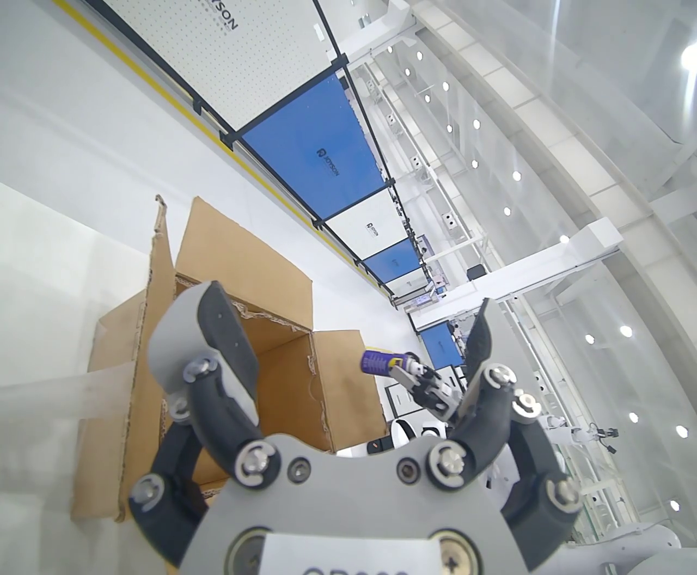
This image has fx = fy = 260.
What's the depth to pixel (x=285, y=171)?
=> Pixel (x=285, y=171) sits 250.2cm from the camera.
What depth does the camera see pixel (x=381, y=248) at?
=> In camera coordinates, pixel (x=381, y=248) has a depth of 412.6cm.
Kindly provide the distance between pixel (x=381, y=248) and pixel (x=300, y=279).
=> Going straight from pixel (x=381, y=248) to pixel (x=300, y=279) covers 366.6cm.
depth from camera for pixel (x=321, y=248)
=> In camera coordinates, pixel (x=321, y=248) has a depth of 319.9cm.
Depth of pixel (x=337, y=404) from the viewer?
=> From where the picture was taken, pixel (x=337, y=404) is about 49.3cm away.
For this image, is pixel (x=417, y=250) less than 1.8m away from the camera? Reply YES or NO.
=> NO
